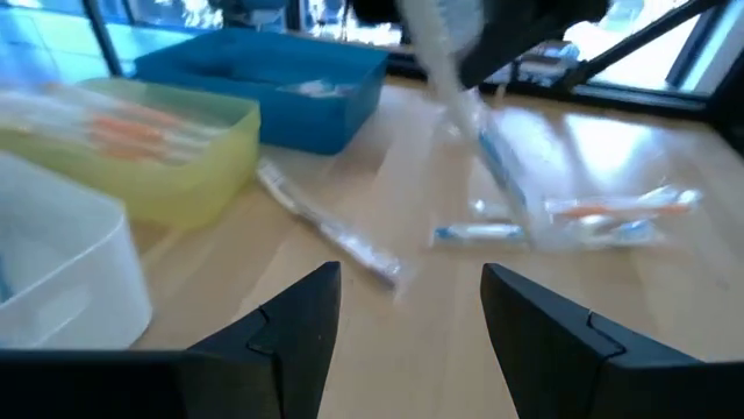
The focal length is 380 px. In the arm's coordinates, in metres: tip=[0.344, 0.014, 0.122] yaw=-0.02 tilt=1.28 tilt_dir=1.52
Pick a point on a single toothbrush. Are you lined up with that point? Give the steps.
Single toothbrush: pixel (331, 233)
Spot straight below the gripper: below the image
Error right in the image ≈ -0.036 m
Error up in the image ≈ 0.162 m
Image right, in the arm's axes = (cos(yaw), sin(yaw)) = (cos(-0.02), sin(-0.02)) = (1.000, -0.020)
Image up, in the arm's axes = (-sin(yaw), cos(yaw)) = (0.020, 1.000)
Move = error right × image right + error up × image up = -0.036 × (1.000, -0.020) + 0.162 × (0.020, 1.000) = (-0.033, 0.163) m
Goal = tip + move = (0.344, 0.014) + (-0.033, 0.163) = (0.311, 0.177) m
Length of the move = √((-0.033)² + 0.163²) = 0.166 m
Lined up (within 0.02 m)? 0.166 ≥ 0.02, so no
